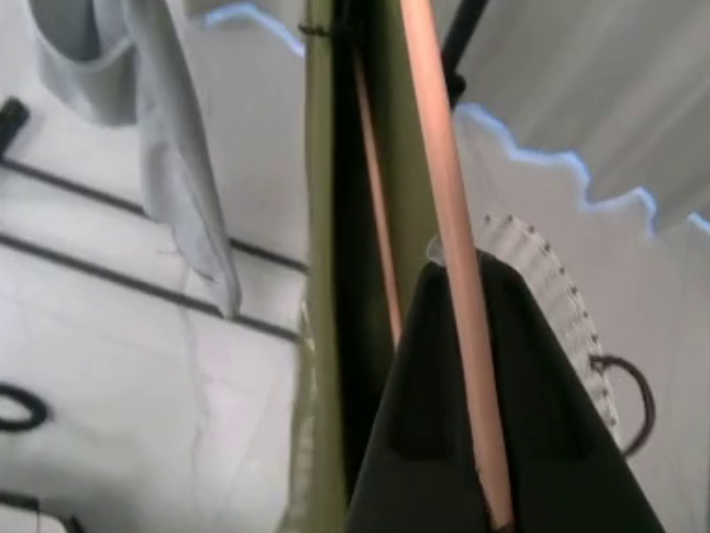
What is the depth value of point x=684, y=517? Tell me briefly. That's 1.24 m.
Tell me the distance between the camera and point x=233, y=109. Tell me briefly. That's 1.40 m.
Looking at this photo, what's the depth of point x=287, y=148? Tell me briefly. Somewhere near 1.39 m.
Work out how far point x=584, y=88 is from the camera's viewpoint. Tell me briefly. Point x=584, y=88 sits about 1.28 m away.
So how far away from us is point x=641, y=62 in this picture? Tell me briefly. Maybe 1.17 m.
Where along the depth axis is point x=692, y=468, counting from the camera? Tell me briefly. Its depth is about 1.29 m.
